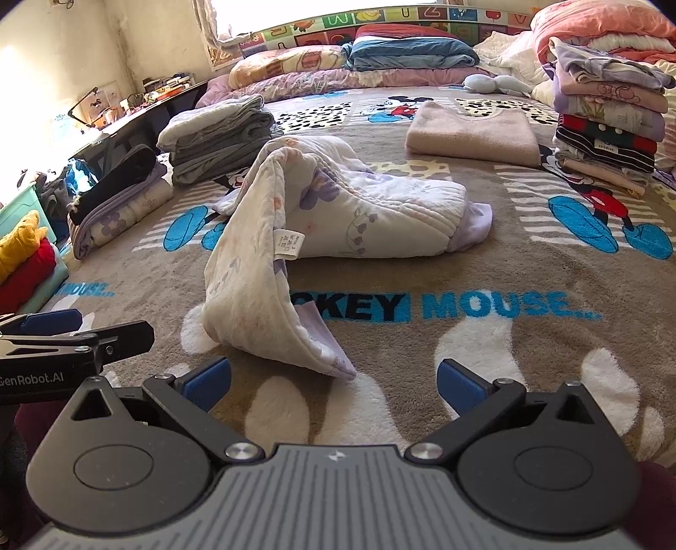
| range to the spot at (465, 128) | 46.9 centimetres |
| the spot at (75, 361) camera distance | 9.5 centimetres |
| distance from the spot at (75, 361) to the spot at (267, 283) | 13.1 centimetres |
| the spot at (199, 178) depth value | 59.8 centimetres |
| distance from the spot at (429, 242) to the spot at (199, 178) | 52.2 centimetres |
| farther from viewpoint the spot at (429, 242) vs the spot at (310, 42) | the spot at (310, 42) |
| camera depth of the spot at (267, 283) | 20.5 centimetres |
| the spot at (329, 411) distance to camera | 22.0 centimetres |
